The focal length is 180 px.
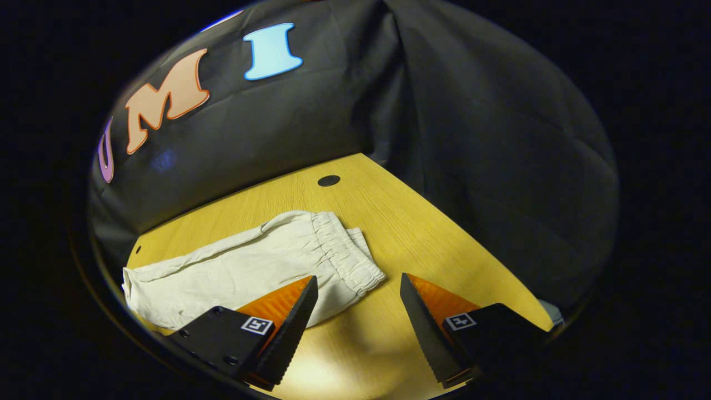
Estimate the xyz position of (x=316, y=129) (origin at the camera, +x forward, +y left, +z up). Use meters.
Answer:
(0.467, 0.117, 0.249)

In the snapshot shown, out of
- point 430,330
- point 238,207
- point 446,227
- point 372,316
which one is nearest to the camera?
point 430,330

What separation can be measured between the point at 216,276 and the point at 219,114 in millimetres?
462

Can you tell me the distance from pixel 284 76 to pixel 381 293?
586 millimetres

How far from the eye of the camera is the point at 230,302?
139 millimetres

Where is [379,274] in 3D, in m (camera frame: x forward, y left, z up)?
(0.166, -0.023, -0.080)

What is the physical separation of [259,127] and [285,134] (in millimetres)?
84

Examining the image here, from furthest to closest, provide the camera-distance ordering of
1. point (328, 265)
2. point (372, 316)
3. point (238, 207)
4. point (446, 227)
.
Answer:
point (238, 207)
point (446, 227)
point (328, 265)
point (372, 316)

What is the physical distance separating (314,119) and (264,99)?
0.17 meters

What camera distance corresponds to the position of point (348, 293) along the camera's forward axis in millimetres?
155

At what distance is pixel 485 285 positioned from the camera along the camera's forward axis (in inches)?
5.53

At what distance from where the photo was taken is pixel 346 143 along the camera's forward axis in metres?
0.53

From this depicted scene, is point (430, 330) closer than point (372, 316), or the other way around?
point (430, 330)

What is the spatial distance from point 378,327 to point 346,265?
8.4cm

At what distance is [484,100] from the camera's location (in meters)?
0.32

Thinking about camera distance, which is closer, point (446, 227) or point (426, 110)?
point (446, 227)

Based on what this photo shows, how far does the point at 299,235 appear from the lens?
0.24m

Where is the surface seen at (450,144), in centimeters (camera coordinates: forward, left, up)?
(50.7, -31.4, 22.7)

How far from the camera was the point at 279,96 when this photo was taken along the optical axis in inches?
14.61

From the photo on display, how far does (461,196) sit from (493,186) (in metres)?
0.14

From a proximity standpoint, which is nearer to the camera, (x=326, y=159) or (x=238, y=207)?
(x=238, y=207)

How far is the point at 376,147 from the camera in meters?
0.59

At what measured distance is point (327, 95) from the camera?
0.42 metres
